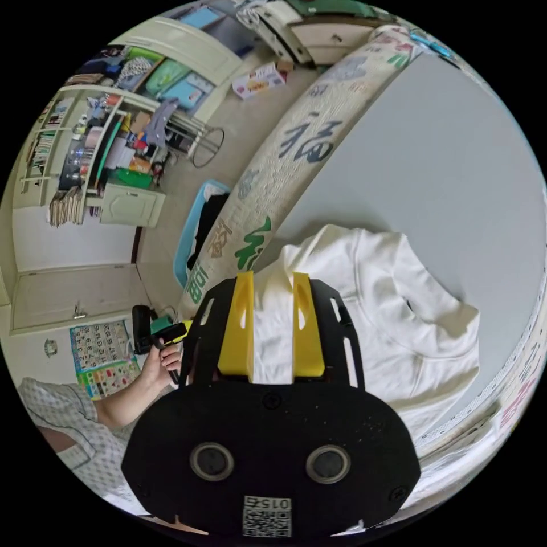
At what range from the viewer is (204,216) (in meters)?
0.55

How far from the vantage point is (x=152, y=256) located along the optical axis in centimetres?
139.3

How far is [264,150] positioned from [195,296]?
31.0 cm

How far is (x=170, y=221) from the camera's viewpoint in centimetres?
115.1

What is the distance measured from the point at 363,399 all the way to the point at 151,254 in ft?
6.35

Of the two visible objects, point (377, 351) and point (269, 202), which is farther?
point (269, 202)

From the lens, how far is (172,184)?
1.12 meters

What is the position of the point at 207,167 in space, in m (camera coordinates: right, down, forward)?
(-0.462, -0.751, 0.890)

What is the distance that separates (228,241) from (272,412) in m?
0.26

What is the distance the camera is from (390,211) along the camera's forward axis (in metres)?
0.13

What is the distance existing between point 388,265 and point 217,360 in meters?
0.16

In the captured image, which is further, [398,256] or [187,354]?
[398,256]

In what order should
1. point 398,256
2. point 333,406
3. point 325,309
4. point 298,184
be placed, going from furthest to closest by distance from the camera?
point 298,184, point 398,256, point 325,309, point 333,406

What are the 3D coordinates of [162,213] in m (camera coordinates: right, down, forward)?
(-1.070, -0.610, 1.238)

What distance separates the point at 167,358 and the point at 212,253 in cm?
22.2

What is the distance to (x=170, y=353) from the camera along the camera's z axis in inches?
9.90

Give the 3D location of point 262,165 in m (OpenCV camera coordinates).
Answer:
(-0.021, -0.194, 0.238)

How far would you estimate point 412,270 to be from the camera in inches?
4.78

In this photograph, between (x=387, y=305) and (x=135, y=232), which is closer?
(x=387, y=305)

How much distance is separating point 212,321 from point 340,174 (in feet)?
0.63

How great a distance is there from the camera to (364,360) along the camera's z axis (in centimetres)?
15.3

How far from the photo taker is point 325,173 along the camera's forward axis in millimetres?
162

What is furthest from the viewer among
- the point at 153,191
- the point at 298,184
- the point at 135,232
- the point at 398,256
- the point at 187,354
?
the point at 135,232
